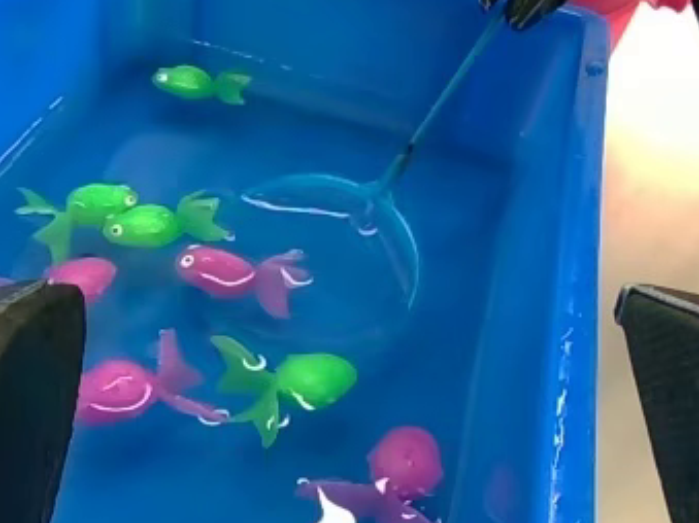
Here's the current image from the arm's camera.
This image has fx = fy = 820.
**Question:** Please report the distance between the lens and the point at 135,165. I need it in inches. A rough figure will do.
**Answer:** 12

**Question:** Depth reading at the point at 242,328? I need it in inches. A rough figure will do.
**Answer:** 9

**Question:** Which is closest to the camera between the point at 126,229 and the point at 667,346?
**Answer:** point at 667,346

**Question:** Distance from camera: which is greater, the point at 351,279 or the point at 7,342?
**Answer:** point at 351,279

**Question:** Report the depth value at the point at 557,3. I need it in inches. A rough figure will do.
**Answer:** 10

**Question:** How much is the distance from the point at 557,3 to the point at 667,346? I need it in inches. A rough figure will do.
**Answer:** 7

